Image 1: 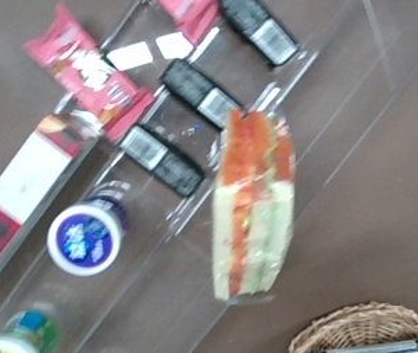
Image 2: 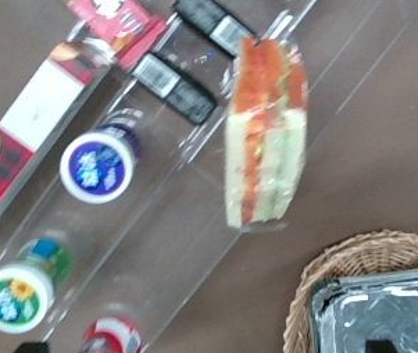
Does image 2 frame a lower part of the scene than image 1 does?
yes
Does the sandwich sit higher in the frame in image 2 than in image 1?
yes
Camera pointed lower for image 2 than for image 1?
yes
